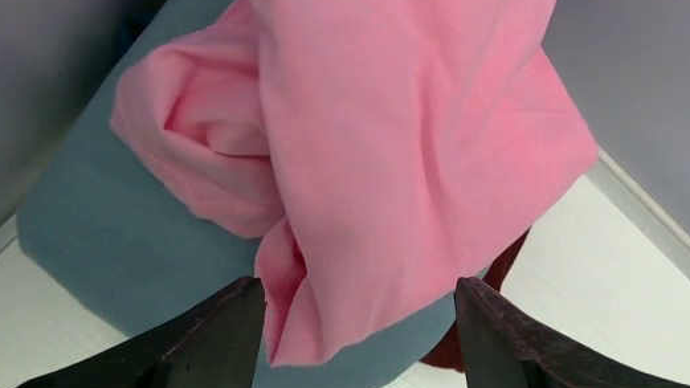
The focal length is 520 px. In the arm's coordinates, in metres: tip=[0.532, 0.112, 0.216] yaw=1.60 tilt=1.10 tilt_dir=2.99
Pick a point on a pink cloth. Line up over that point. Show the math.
Pink cloth: pixel (374, 118)
Going straight down, the gripper lands at: (315, 299)
Error right in the picture: about 0.013 m
Error up in the picture: about 0.064 m
Picture right, in the arm's axes = (cos(yaw), sin(yaw)) = (cos(1.60), sin(1.60)) = (-0.029, 1.000)
Picture up, in the arm's axes = (-sin(yaw), cos(yaw)) = (-1.000, -0.029)
Move = error right * picture right + error up * picture up = 0.013 * (-0.029, 1.000) + 0.064 * (-1.000, -0.029) = (-0.064, 0.011) m
Goal = tip + move = (0.532, 0.112) + (-0.064, 0.011) = (0.468, 0.123) m
Distance to move = sqrt((-0.064)^2 + 0.011^2) = 0.065 m
Lined up to begin with (within 0.02 m)? 0.065 >= 0.02, so no
